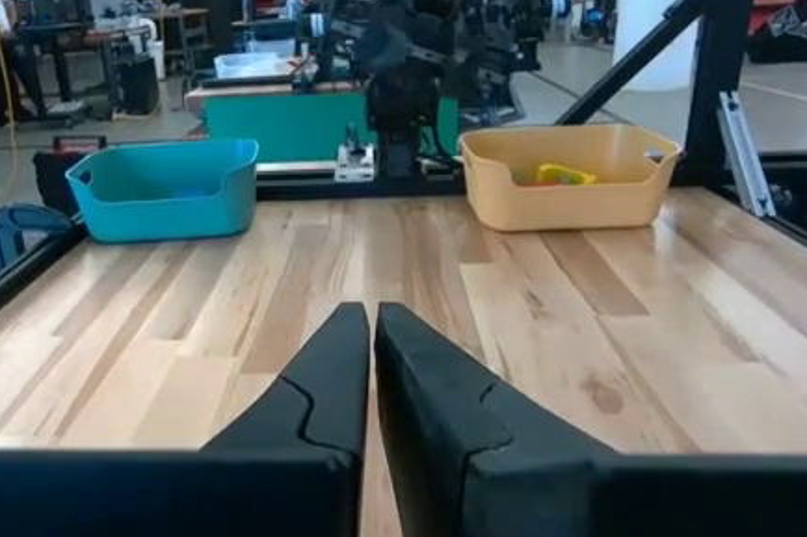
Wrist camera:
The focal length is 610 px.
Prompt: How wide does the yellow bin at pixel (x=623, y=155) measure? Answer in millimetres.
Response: Approx. 194 millimetres

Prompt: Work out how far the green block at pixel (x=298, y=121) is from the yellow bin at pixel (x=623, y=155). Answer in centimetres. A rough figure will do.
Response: Approx. 112 centimetres

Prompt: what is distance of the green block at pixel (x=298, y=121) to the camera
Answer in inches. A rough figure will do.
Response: Approx. 67 inches

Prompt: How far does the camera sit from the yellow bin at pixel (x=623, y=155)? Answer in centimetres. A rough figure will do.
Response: Approx. 69 centimetres

